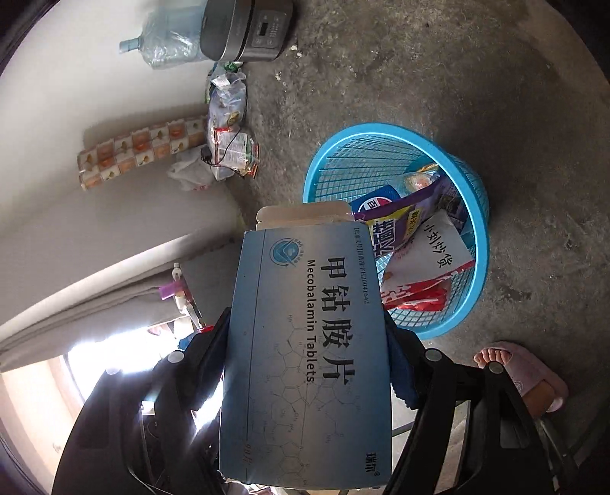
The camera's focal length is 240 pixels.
> Depth reading at the spot at (353, 316)? Measure in cm.
Its depth is about 9.4cm.
> how far away is the spot at (403, 160) from the camera in this shot
Measure in cm.
33.1cm.
> distance from the spot at (353, 316) to the spot at (382, 420)? Measure in cm.
Roughly 4.6cm.
> Compute the depth of the spot at (178, 240) in camera coordinates. Measure in cm.
The spot at (178, 240) sits about 112.8cm away.
> camera to the spot at (382, 420) distance pls
Measure in cm.
Looks like 6.6cm.
> what is distance between the spot at (247, 96) and the spot at (178, 240)
Measure in cm.
approx 80.0cm
> What's the camera depth reading for the spot at (134, 224)? Measure in cm.
102.3cm, roughly.
> Camera distance of the spot at (247, 96)? Measure in cm.
It's 75.3cm away.
